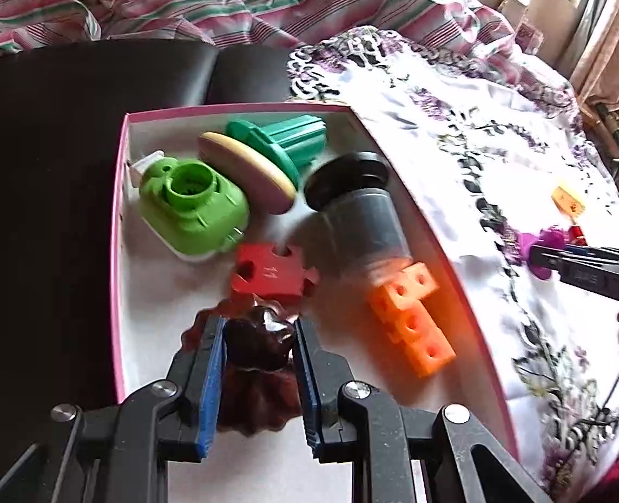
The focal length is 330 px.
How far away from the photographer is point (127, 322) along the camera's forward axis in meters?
0.152

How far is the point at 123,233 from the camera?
0.566 ft

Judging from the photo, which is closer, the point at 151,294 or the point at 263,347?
the point at 263,347

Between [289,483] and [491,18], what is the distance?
0.860 m

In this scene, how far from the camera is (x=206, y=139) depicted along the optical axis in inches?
7.49

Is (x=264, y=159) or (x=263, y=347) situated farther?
(x=264, y=159)

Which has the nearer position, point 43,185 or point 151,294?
point 151,294

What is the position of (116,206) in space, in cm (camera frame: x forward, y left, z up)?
(16.1, 10.6, 2.5)

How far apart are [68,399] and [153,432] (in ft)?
0.395

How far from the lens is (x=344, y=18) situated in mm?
509

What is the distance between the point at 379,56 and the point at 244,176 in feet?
1.194

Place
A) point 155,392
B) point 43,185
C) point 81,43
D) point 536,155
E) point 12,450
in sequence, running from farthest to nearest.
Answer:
point 536,155 → point 81,43 → point 43,185 → point 12,450 → point 155,392

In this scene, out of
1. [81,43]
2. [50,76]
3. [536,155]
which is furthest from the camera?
[536,155]

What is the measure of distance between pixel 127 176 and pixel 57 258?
0.073m

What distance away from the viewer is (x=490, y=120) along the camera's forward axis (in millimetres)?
423

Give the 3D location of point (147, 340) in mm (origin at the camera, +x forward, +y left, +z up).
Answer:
(154, 82, -48)

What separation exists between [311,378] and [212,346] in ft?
0.106

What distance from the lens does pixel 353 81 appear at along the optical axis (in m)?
0.361

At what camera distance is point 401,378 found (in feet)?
0.583

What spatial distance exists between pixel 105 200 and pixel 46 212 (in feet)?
0.158

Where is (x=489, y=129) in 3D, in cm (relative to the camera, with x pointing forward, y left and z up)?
(40.7, -26.7, 16.8)

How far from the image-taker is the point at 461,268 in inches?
9.36

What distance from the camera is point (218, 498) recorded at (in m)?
0.121
